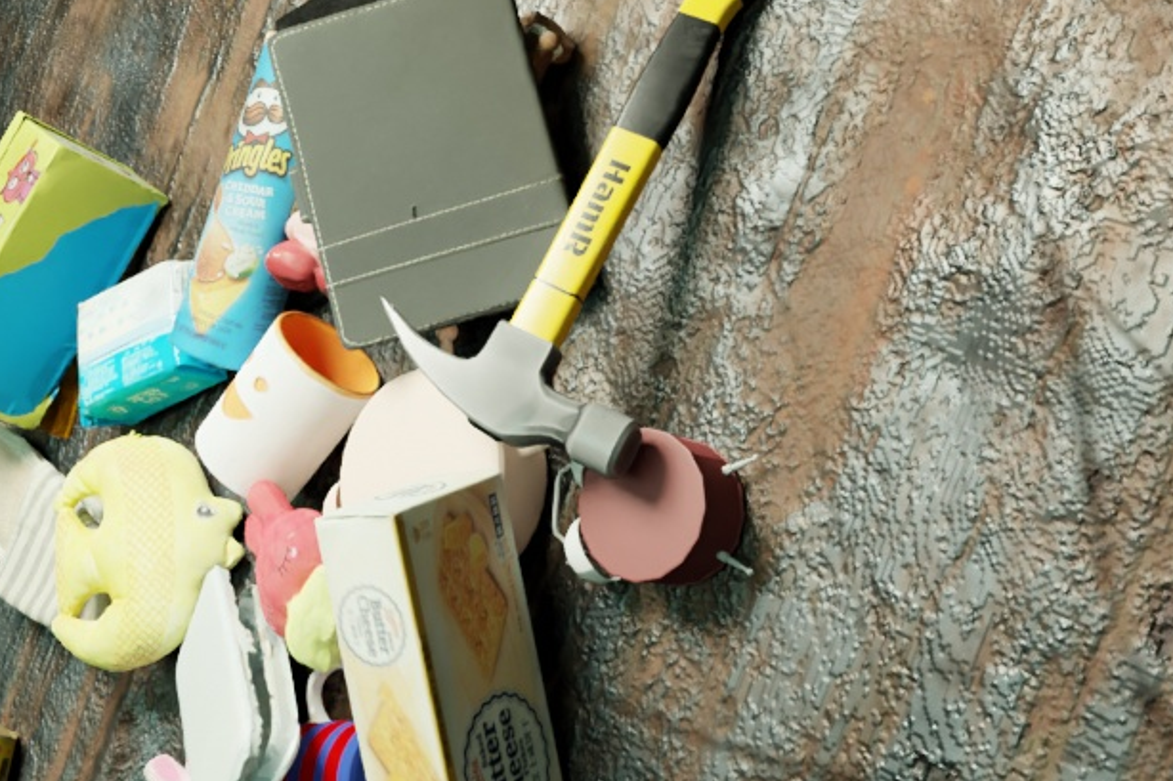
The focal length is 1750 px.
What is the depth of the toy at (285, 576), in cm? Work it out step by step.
Edges: (273, 482), (300, 663)
Real span ≈ 11.5 cm
Span in pixels = √((300 − 273)² + (663 − 482)²) = 183 px
Distance from the camera = focal length × real span ÷ span in pixels = 1750 × 11.5 ÷ 183 = 110.0 cm
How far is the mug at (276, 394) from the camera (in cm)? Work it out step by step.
Edges: (336, 329), (223, 486)
Real span ≈ 12.9 cm
Span in pixels = √((336 − 223)² + (486 − 329)²) = 193 px
Distance from the camera = focal length × real span ÷ span in pixels = 1750 × 12.9 ÷ 193 = 117.0 cm
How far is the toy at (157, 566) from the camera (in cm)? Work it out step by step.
Edges: (130, 433), (130, 671)
Real span ≈ 16.8 cm
Span in pixels = 671 − 433 = 238 px
Distance from the camera = focal length × real span ÷ span in pixels = 1750 × 16.8 ÷ 238 = 123.5 cm
